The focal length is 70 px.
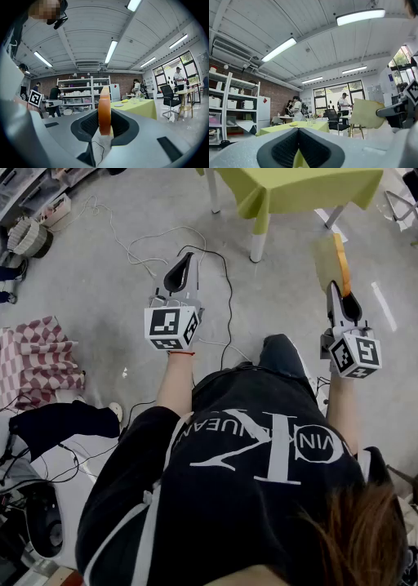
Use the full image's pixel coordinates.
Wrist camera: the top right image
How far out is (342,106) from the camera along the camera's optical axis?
311.0 cm

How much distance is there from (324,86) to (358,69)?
8.681 ft

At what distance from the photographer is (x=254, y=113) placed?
1.743 metres

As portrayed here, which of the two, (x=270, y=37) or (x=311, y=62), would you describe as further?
(x=311, y=62)

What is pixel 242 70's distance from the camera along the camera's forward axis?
1684mm

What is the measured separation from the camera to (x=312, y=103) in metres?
5.019

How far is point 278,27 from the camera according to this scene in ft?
4.658

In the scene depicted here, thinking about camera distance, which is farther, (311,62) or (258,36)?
(311,62)

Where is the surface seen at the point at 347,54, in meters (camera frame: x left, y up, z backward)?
(-1.381, 1.184, -2.791)

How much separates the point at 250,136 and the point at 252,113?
774 millimetres

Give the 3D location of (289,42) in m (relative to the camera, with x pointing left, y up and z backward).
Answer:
(0.516, 0.983, -1.537)

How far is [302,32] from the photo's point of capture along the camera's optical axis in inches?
67.81

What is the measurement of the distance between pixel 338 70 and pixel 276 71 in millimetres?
3174

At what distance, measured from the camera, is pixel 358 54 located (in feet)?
9.243

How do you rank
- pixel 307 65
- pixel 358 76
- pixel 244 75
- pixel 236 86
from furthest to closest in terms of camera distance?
pixel 358 76 → pixel 307 65 → pixel 244 75 → pixel 236 86

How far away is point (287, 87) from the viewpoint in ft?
14.371

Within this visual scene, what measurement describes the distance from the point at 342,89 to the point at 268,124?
480.7 cm

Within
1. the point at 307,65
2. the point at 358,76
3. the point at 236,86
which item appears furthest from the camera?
the point at 358,76

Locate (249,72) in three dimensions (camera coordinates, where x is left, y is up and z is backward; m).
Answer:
(2.443, 0.525, -2.117)

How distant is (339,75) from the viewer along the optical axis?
15.233 feet

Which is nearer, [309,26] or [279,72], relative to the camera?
[309,26]

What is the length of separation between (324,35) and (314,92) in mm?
4042

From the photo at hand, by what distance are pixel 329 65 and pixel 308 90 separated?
263.9cm
